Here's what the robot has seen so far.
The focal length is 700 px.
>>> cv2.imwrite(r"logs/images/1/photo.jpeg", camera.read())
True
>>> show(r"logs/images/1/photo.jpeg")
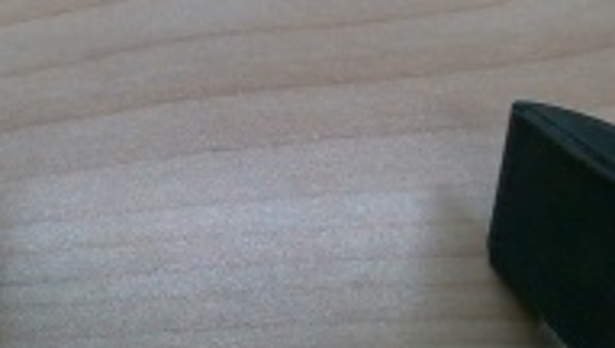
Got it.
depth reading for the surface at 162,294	9.9 cm
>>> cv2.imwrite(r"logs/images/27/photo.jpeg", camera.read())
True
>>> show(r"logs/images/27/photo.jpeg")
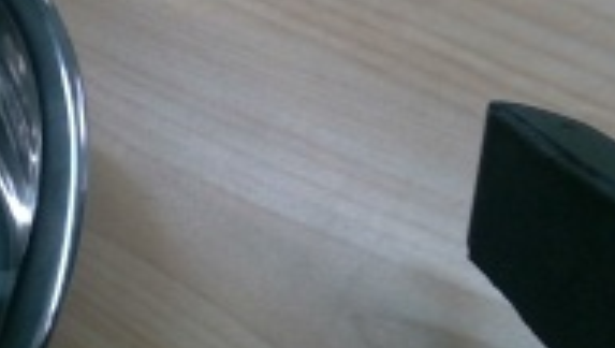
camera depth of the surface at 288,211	14.1 cm
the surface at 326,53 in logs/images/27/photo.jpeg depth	15.5 cm
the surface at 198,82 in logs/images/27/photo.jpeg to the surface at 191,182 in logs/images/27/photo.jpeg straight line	2.4 cm
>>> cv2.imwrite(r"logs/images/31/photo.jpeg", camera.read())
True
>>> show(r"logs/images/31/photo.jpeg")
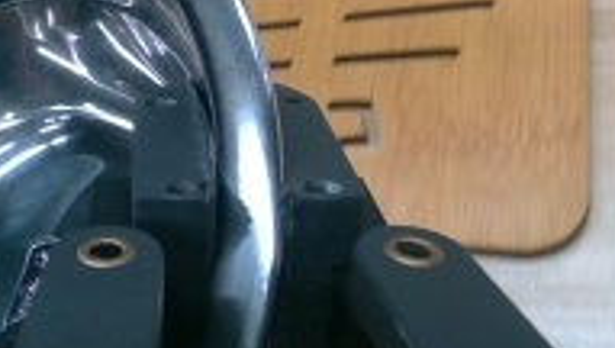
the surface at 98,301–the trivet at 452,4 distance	16.2 cm
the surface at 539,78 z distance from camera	18.4 cm
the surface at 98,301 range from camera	6.3 cm
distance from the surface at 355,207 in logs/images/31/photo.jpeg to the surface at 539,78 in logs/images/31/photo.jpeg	11.8 cm
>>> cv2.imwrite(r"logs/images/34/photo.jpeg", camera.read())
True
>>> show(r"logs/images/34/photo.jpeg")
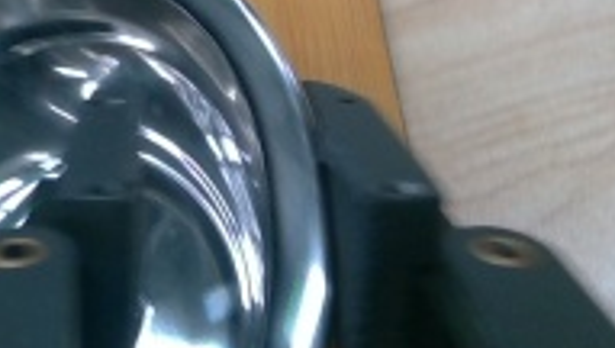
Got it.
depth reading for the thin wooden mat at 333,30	15.5 cm
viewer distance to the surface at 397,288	7.9 cm
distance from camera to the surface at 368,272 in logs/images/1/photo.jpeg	10.7 cm
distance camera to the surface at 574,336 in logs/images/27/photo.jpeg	8.7 cm
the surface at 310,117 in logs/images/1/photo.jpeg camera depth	11.5 cm
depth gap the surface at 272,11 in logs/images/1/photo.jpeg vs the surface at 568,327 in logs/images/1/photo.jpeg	3.7 cm
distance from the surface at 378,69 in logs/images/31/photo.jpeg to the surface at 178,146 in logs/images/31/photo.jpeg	12.5 cm
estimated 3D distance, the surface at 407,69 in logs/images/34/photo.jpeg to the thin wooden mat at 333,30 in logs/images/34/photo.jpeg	1.8 cm
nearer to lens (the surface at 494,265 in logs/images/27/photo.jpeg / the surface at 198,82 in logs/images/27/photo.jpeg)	the surface at 494,265 in logs/images/27/photo.jpeg
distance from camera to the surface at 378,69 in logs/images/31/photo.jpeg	20.2 cm
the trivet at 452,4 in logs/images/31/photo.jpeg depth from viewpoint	20.2 cm
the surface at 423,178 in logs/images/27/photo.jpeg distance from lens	14.2 cm
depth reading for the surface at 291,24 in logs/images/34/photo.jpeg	16.0 cm
